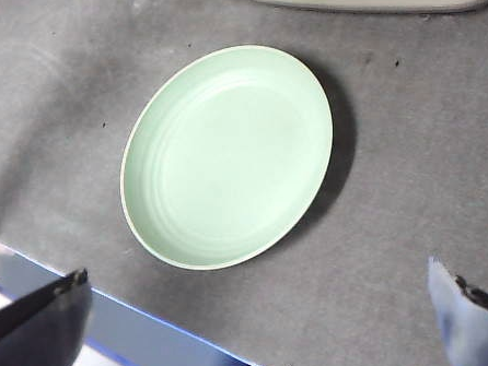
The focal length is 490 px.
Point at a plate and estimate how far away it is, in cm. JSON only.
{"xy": [228, 157], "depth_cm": 42.0}
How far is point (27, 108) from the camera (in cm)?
57.2
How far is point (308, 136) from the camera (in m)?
0.384
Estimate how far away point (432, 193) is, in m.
0.342
